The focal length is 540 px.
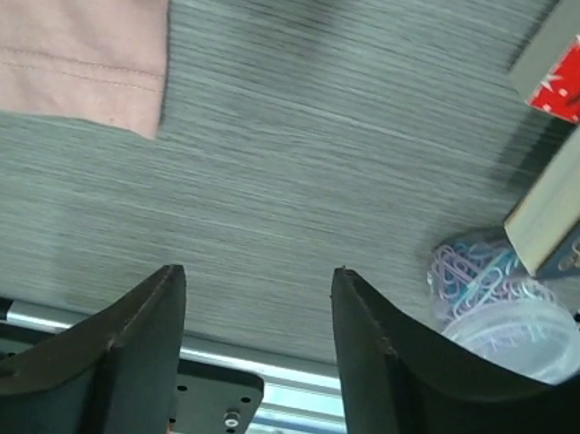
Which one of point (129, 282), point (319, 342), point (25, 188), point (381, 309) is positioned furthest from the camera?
point (319, 342)

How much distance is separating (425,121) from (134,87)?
0.378 feet

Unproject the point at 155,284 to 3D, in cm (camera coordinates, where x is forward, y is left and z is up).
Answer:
(12.0, 3.0, -1.5)

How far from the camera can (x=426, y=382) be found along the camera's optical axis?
0.07 meters

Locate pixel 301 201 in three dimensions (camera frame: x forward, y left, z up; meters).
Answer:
(0.244, -0.005, 0.007)

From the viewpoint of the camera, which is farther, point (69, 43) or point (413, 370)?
point (69, 43)

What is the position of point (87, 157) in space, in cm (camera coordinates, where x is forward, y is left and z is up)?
(22.8, 8.7, 2.6)

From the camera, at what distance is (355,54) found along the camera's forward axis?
0.20 metres

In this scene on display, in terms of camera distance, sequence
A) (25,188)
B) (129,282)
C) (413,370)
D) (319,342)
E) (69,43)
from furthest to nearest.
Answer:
(319,342), (129,282), (25,188), (69,43), (413,370)

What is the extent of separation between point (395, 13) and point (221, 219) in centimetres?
11.7

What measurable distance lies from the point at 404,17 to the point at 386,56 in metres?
0.01

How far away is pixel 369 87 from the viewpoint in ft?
0.68

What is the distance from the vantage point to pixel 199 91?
208mm

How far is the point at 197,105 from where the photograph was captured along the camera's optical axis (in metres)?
0.21

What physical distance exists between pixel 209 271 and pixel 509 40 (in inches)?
6.69

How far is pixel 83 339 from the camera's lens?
0.286 ft

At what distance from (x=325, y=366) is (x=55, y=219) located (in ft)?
0.59

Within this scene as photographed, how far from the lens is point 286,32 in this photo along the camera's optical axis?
0.19m

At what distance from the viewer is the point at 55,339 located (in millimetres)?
89

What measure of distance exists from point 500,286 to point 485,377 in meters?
0.17

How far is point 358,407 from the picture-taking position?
0.359 feet

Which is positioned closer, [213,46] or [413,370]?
[413,370]

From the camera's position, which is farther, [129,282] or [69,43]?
[129,282]
